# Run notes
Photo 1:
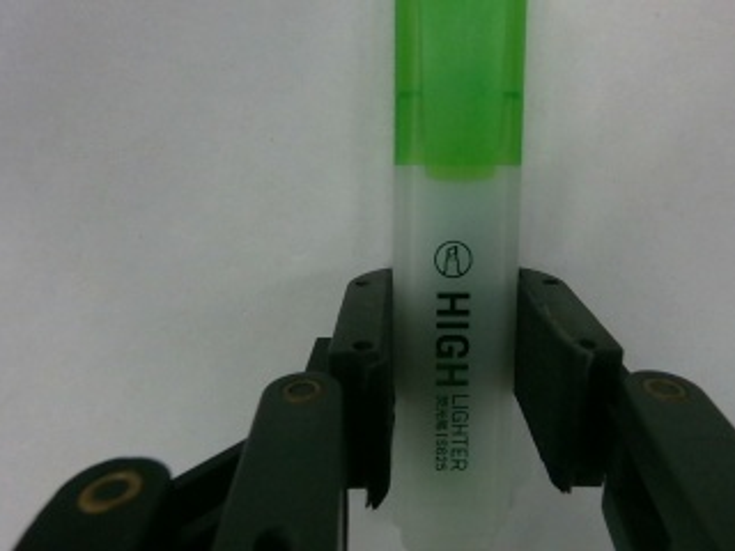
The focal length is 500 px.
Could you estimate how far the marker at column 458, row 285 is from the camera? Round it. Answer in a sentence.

It's 8 centimeters away.

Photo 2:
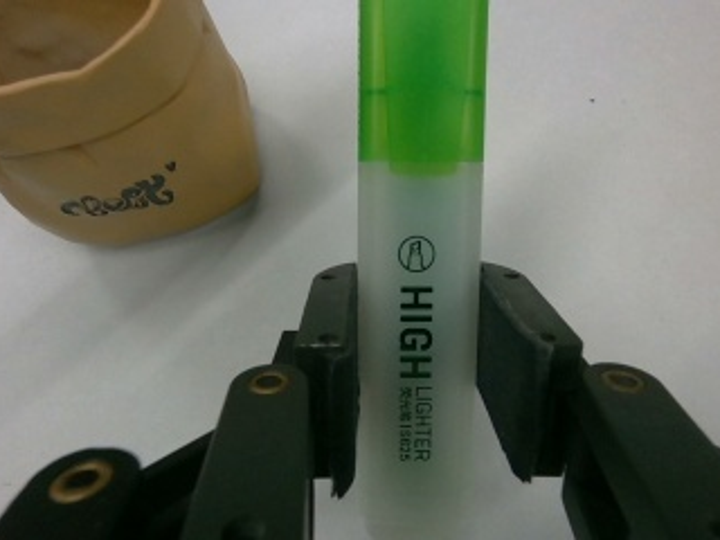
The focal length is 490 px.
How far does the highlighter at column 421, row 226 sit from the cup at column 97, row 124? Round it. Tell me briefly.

Around 8 centimeters.

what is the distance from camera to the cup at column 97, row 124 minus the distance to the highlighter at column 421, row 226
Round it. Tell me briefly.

About 3 centimeters.

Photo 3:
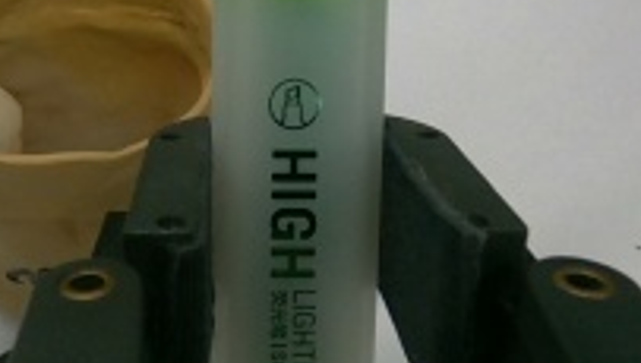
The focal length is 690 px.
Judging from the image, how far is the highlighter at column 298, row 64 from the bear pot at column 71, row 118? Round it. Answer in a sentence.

They're about 14 centimeters apart.

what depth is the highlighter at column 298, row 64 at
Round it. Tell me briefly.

Maybe 8 centimeters.

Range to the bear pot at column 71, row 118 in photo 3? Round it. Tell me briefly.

Roughly 20 centimeters.

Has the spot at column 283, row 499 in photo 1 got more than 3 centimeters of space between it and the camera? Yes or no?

Yes.

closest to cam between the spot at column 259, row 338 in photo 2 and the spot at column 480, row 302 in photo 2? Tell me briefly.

The spot at column 480, row 302 in photo 2, I think.

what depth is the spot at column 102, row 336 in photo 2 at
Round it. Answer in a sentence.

That's 17 centimeters.

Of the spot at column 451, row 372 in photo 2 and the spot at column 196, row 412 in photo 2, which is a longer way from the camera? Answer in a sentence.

I think the spot at column 196, row 412 in photo 2.

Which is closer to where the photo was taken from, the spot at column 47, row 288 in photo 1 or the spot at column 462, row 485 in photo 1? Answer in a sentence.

The spot at column 462, row 485 in photo 1 is closer to the camera.

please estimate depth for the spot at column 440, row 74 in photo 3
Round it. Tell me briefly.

About 26 centimeters.

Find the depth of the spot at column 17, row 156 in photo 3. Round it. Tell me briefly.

Roughly 13 centimeters from the viewpoint.

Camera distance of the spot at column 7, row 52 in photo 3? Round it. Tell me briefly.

Roughly 18 centimeters from the viewpoint.

